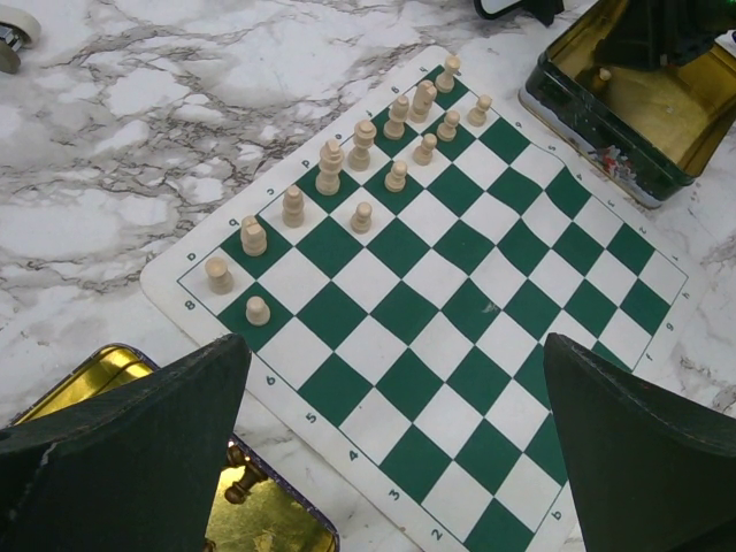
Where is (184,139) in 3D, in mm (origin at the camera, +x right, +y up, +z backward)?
(-137, 103, -392)

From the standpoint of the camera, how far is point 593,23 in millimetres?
460

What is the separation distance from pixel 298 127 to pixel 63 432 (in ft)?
1.180

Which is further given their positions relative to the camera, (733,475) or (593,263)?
(593,263)

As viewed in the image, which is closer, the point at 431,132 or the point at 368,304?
the point at 368,304

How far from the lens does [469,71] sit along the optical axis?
1.503 ft

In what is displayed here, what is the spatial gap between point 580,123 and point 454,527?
342 mm

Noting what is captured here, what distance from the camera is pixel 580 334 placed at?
1.239 feet

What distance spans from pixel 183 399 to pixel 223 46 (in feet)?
1.291

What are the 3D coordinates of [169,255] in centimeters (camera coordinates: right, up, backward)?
(-13.5, 1.4, -35.7)

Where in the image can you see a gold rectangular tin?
(99, 386)

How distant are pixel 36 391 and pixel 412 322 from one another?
0.781 ft

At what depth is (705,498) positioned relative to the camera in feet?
0.205

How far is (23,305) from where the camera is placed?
335 millimetres

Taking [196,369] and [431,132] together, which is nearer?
[196,369]

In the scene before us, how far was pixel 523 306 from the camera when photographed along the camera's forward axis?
38.0cm

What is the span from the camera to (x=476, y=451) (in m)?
0.336

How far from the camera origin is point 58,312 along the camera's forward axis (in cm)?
33.6
